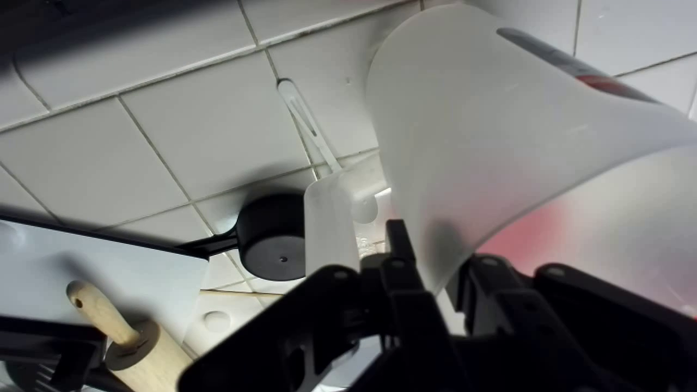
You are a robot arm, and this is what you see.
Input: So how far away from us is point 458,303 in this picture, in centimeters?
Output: Maybe 14.4 cm.
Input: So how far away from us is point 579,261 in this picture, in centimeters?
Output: Maybe 19.5 cm.
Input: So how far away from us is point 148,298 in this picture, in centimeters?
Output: Maybe 40.2 cm.
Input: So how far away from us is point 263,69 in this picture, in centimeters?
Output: Maybe 28.6 cm.
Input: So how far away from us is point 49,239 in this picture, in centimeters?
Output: Maybe 34.5 cm.
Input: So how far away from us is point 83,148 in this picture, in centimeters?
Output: Maybe 30.6 cm.
